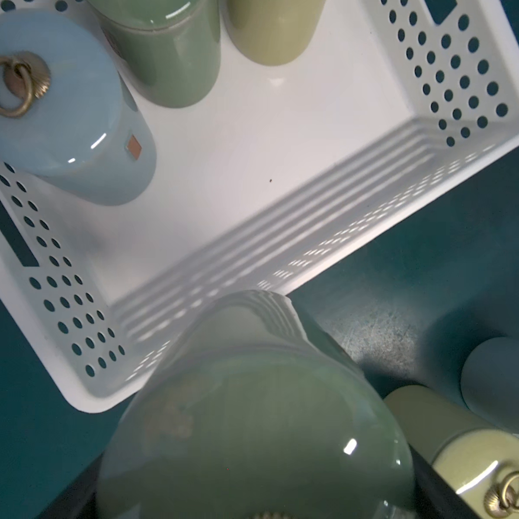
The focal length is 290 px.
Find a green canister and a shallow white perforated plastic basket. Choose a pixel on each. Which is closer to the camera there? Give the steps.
Green canister: at (271, 27), depth: about 19.9 cm
Shallow white perforated plastic basket: at (318, 146), depth: about 25.2 cm
Comparison: 19.9 < 25.2
Closer to the camera: green canister
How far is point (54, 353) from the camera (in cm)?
16.1
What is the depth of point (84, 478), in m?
0.081
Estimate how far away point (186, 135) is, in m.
0.240
